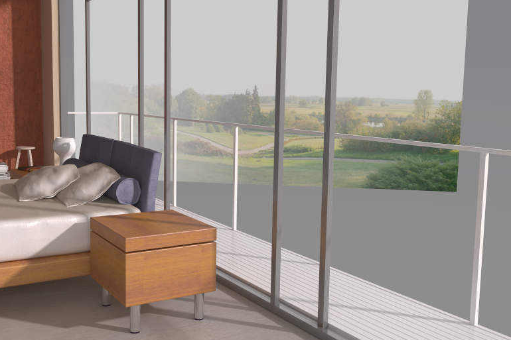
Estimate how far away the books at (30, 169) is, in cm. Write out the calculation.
Endpoints: (18, 170), (43, 166)
Actual size: about 24.9 cm
Size in pixels = sqrt((43 - 18)^2 + (170 - 166)^2) = 25 px
Focal length: about 590 px
Distance from the camera = focal length * actual size / size in pixels = 590 * 24.9 / 25 = 587.6 cm
